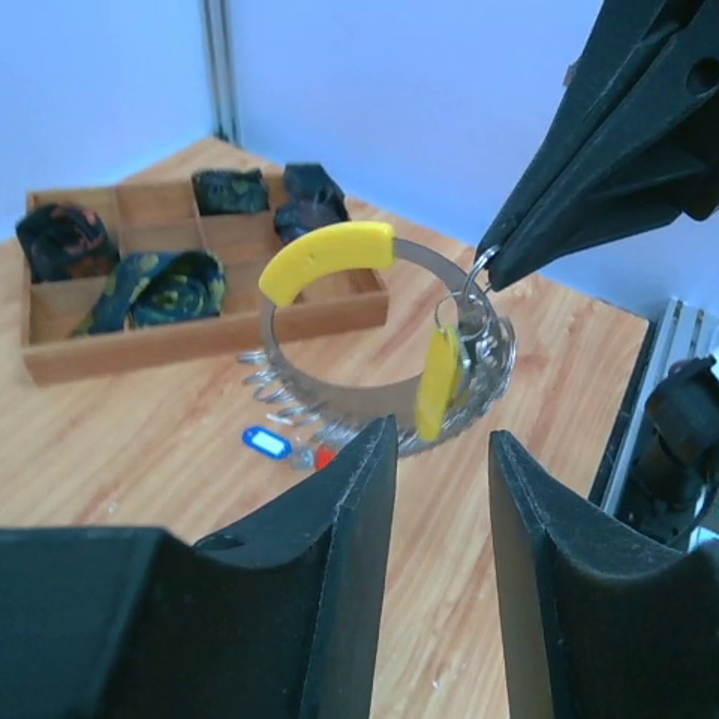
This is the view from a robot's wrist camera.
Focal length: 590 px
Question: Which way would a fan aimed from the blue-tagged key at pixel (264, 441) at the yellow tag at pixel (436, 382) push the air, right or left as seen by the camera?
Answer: right

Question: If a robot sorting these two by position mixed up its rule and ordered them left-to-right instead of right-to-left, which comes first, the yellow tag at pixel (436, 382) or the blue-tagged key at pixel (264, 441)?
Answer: the blue-tagged key

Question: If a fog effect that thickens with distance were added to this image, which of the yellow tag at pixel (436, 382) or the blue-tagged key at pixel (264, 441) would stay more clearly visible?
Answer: the yellow tag

